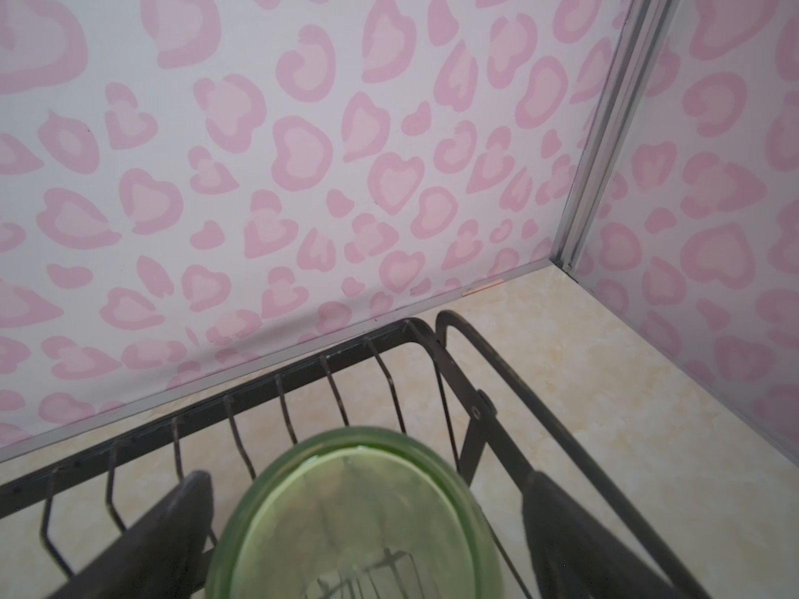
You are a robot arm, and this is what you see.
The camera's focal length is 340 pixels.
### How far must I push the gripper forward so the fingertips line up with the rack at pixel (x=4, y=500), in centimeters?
2.9 cm

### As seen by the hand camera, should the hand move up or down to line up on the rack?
down

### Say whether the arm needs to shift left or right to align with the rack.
left

